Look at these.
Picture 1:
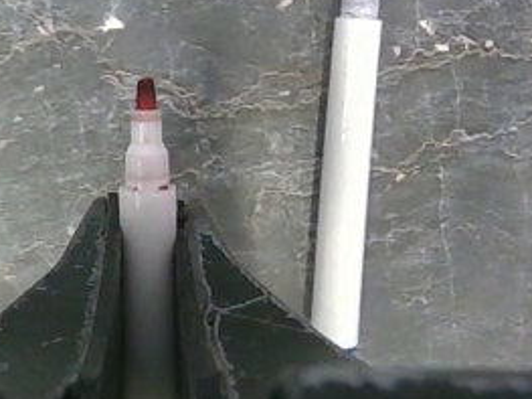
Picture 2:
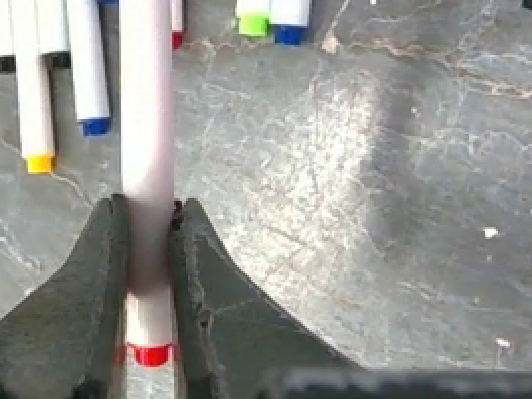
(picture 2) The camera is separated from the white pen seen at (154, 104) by 136 mm.
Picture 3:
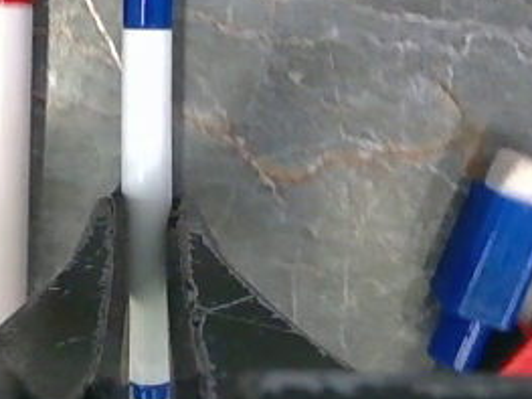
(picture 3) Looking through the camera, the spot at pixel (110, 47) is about 145 mm away.
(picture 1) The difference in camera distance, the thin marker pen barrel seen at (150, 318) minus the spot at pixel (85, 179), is -36 mm.
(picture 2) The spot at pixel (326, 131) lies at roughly 209 mm from the camera.
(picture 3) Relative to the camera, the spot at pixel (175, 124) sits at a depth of 148 mm.
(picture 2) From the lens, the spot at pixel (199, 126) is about 223 mm away.
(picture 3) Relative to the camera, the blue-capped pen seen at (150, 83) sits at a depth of 136 mm.
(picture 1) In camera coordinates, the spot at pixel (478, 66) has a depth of 168 mm.
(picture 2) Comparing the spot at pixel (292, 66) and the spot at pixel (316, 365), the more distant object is the spot at pixel (292, 66).
